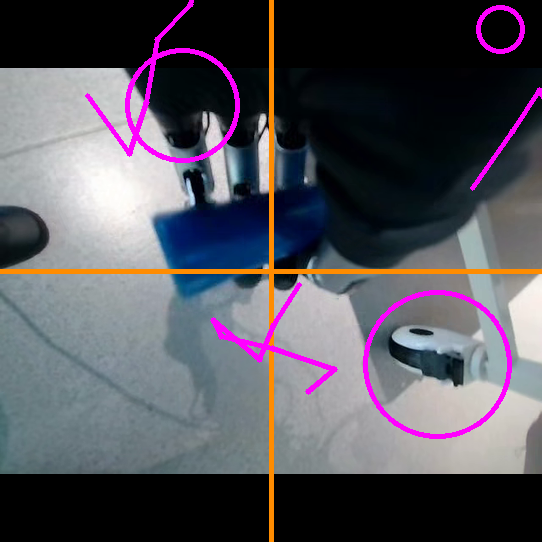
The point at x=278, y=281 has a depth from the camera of 18 cm.
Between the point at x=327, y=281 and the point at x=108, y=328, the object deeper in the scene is the point at x=108, y=328.
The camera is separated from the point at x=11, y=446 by 34 cm.
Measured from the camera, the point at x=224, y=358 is 43 cm away.
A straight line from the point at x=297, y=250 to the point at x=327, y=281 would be 2 cm long.
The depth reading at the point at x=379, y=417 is 54 cm.
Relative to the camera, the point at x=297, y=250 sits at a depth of 14 cm.
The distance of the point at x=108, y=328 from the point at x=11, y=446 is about 19 cm.
